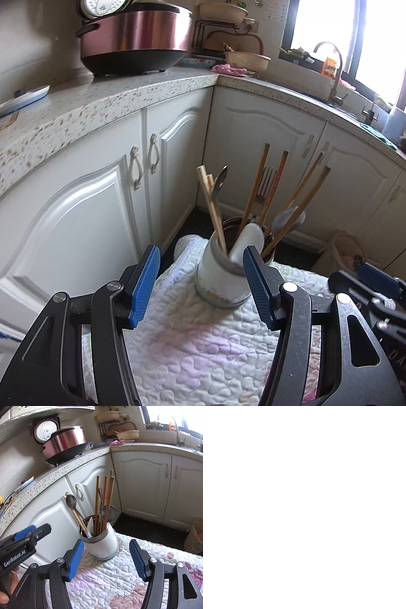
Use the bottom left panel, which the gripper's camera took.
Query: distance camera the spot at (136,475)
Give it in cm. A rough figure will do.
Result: 69
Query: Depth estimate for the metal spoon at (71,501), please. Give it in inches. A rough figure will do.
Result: 9
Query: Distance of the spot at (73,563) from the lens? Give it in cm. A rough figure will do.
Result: 8
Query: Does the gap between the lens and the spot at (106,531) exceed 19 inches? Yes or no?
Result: no
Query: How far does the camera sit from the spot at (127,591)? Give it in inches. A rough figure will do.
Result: 7
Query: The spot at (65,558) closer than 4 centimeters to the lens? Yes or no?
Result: no
